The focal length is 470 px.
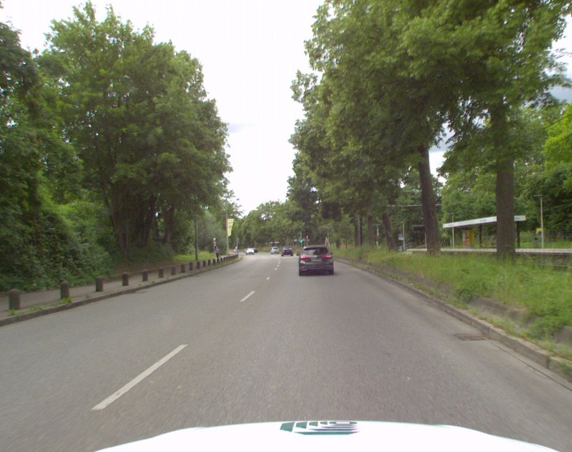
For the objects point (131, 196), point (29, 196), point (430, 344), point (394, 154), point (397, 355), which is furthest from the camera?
point (131, 196)

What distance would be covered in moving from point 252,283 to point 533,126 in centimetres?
1286

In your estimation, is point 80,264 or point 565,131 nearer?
point 80,264

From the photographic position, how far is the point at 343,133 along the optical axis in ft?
41.0

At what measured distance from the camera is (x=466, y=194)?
69.3 metres

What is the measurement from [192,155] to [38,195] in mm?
10553

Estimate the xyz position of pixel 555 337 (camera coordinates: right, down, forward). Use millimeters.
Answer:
(3736, 1516, 6257)

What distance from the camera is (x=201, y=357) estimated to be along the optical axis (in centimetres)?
664

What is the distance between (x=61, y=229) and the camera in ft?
68.3

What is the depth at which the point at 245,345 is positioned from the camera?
730 cm

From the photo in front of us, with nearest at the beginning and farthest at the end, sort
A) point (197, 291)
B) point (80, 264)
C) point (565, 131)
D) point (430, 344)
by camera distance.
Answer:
point (430, 344) → point (197, 291) → point (80, 264) → point (565, 131)

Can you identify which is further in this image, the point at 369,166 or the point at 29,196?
the point at 29,196

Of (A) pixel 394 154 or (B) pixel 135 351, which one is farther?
(A) pixel 394 154

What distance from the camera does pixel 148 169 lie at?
33.0 metres

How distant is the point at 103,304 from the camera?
14.9 m

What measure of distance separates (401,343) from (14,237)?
12264 mm

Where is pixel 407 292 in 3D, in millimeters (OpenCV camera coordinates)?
(3790, 2038, 14258)

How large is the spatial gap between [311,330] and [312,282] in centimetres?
1116

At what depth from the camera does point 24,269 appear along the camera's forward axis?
18197 mm

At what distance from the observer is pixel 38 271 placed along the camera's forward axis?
18852 mm

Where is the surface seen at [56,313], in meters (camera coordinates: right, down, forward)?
(-6.16, 2.36, 13.09)

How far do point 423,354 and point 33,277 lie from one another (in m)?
16.5

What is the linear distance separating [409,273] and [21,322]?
12.1m
